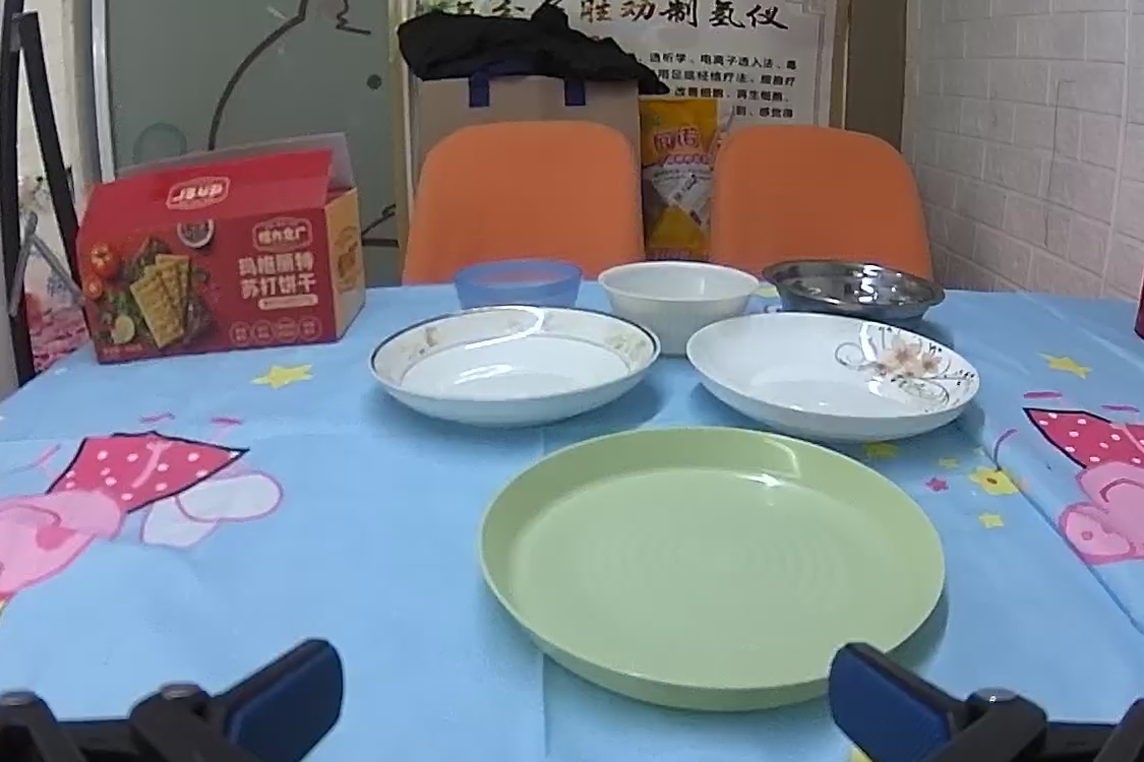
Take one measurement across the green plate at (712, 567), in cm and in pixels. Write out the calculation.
Physical span ≈ 17.0 cm
Opposite edges: (481, 569), (945, 569)
Span in pixels = 945 − 481 = 464 px
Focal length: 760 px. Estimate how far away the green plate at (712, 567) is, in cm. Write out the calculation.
Depth = focal length × physical span ÷ span in pixels = 760 × 17.0 ÷ 464 = 27.8 cm
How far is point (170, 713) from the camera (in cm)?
8.2
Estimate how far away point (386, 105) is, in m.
1.438
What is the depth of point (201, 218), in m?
0.496
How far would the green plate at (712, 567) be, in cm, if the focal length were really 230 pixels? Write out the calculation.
Depth = focal length × physical span ÷ span in pixels = 230 × 17.0 ÷ 464 = 8.4 cm
